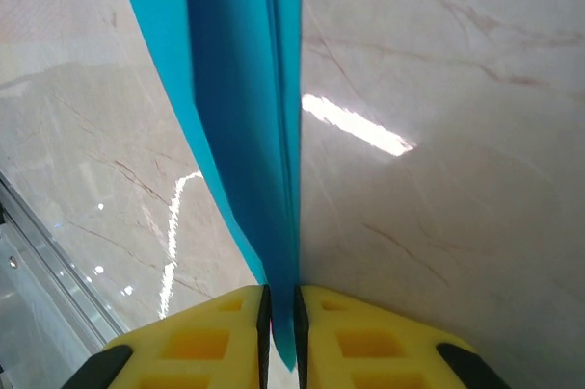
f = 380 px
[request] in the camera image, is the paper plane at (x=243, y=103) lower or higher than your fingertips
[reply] higher
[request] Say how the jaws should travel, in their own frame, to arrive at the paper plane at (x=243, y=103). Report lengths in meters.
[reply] left: 0.008 metres / up: 0.048 metres / forward: 0.010 metres
